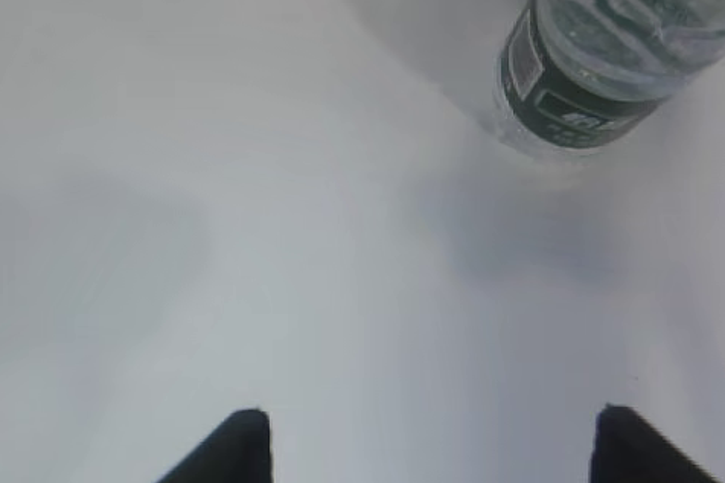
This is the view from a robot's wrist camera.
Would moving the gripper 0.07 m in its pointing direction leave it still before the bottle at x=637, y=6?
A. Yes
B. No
A
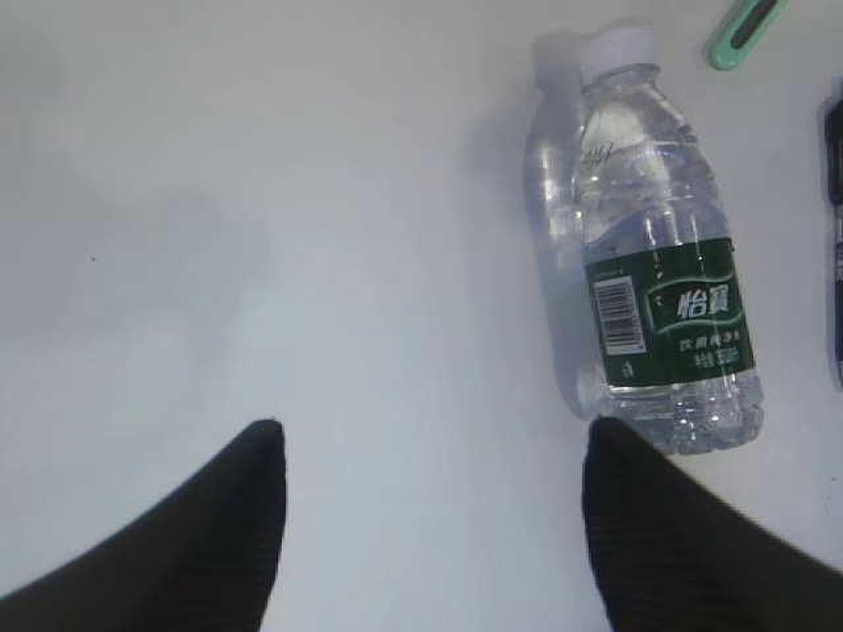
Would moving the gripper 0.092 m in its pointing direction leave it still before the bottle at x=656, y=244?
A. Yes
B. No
A
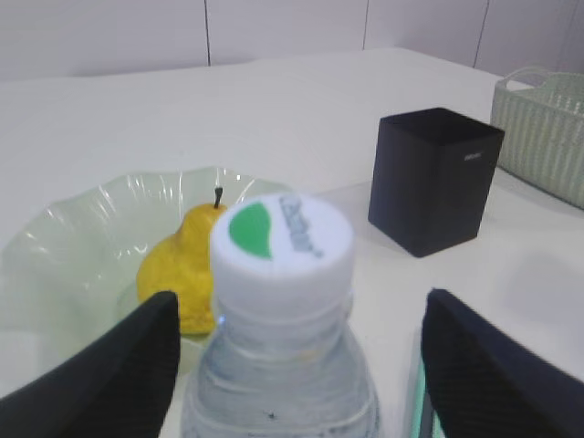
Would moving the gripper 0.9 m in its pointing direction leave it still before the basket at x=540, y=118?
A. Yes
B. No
B
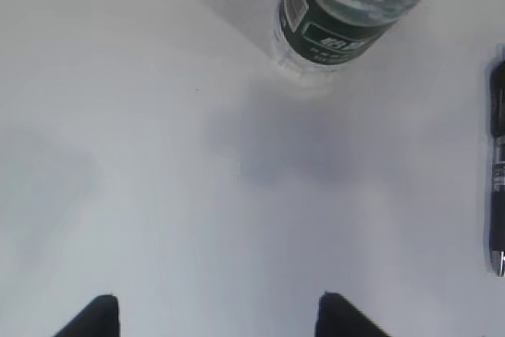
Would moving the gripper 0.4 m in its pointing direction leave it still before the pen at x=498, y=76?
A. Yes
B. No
B
